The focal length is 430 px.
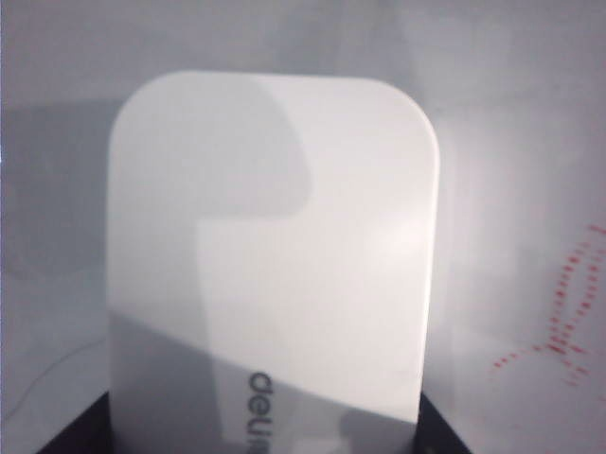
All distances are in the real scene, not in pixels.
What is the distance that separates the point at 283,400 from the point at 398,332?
2.5cm

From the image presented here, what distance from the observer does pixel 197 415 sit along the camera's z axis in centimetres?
7.9

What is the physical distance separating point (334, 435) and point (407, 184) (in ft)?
0.16

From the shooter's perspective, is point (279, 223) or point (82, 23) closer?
point (279, 223)

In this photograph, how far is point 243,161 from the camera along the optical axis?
0.245ft

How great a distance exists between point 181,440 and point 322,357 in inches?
1.16

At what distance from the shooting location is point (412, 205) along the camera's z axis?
7.7cm

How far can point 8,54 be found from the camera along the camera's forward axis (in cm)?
13.6

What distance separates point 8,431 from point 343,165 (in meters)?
0.16

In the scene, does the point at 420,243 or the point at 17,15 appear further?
the point at 17,15

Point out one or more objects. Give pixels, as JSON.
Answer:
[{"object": "writing", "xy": [557, 349]}]

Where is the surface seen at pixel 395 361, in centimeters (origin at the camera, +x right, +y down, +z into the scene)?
(1.6, 2.5, 8.0)

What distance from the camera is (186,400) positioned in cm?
7.8

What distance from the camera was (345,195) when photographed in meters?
0.08

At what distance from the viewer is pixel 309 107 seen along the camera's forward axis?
75 mm

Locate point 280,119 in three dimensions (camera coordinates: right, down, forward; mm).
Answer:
(-5, -18, 75)

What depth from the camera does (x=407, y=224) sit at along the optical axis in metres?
0.08
